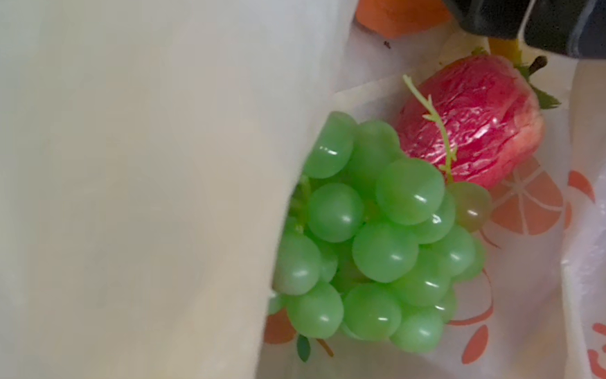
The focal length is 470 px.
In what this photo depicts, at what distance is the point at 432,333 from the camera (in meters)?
0.165

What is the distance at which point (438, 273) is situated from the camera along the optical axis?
163 millimetres

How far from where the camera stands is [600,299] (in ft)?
0.602

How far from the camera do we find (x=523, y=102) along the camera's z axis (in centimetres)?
20.2

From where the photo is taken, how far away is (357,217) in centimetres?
15.6

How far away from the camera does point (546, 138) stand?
0.218 metres

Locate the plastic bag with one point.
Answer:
[78,145]

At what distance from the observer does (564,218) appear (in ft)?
0.665
